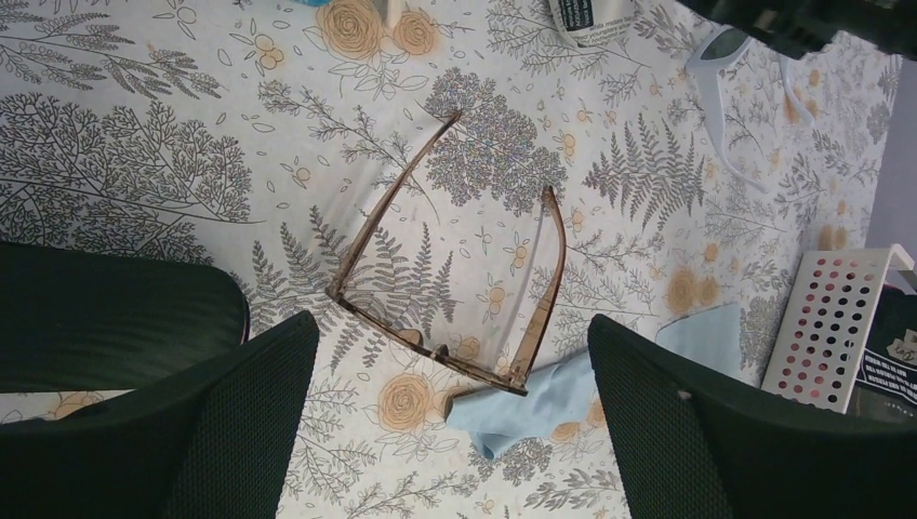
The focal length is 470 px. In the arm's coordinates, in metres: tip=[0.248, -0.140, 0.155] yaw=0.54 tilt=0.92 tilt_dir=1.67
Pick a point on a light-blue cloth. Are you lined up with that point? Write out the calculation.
Light-blue cloth: pixel (562, 395)
Spot straight below the gripper: (349, 283)
Offset right in the picture: about 0.173 m
Offset up in the picture: about -0.099 m
Picture right, in the arm's axes = (cos(yaw), sin(yaw)) = (cos(0.54), sin(0.54)) = (0.858, 0.514)
Picture up, in the arm's axes = (-sin(yaw), cos(yaw)) = (-0.514, 0.858)
Move = offset right * picture right + offset up * picture up = 0.173 * (0.858, 0.514) + (-0.099) * (-0.514, 0.858) = (0.199, 0.004) m
New position = tip + move = (0.248, -0.140) + (0.199, 0.004) = (0.447, -0.136) m
Distance to move = sqrt(0.199^2 + 0.004^2) = 0.199 m
Lined up (within 0.02 m)? 0.199 >= 0.02, so no
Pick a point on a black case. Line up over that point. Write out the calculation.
Black case: pixel (108, 314)
Spot straight below the gripper: (349, 283)
Offset right in the picture: about -0.106 m
Offset up in the picture: about -0.008 m
Picture right, in the arm's axes = (cos(yaw), sin(yaw)) = (cos(0.54), sin(0.54)) = (0.858, 0.514)
Picture up, in the arm's axes = (-sin(yaw), cos(yaw)) = (-0.514, 0.858)
Move = offset right * picture right + offset up * picture up = -0.106 * (0.858, 0.514) + (-0.008) * (-0.514, 0.858) = (-0.087, -0.061) m
New position = tip + move = (0.248, -0.140) + (-0.087, -0.061) = (0.161, -0.201) m
Distance to move = sqrt((-0.087)^2 + (-0.061)^2) = 0.106 m
Lined up before moving (within 0.02 m)? 0.106 >= 0.02, so no
